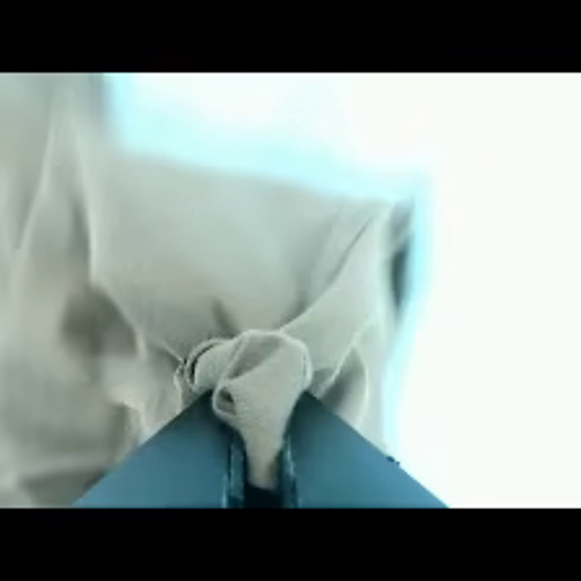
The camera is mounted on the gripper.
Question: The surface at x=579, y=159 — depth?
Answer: Roughly 330 mm.

